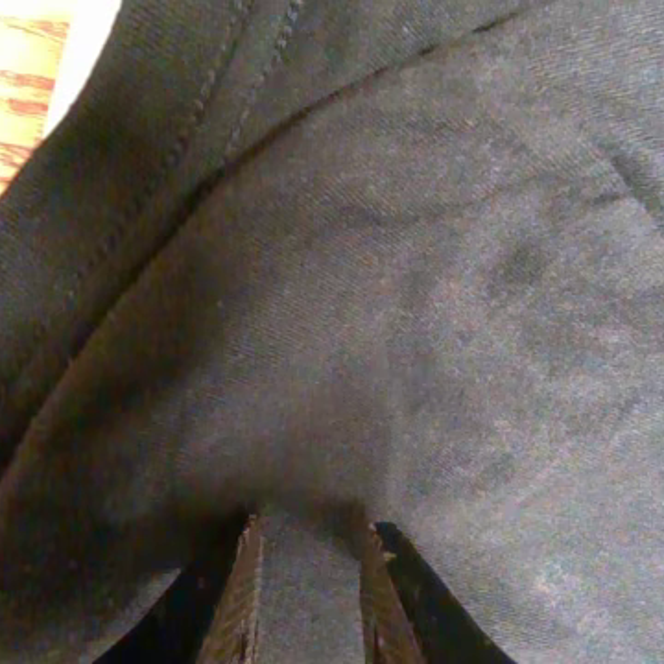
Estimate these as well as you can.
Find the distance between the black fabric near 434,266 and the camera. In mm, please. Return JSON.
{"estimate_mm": 108}
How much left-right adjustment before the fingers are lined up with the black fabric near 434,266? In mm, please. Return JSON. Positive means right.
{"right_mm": 22}
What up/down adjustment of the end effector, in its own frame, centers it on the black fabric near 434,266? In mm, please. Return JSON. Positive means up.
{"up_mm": 35}
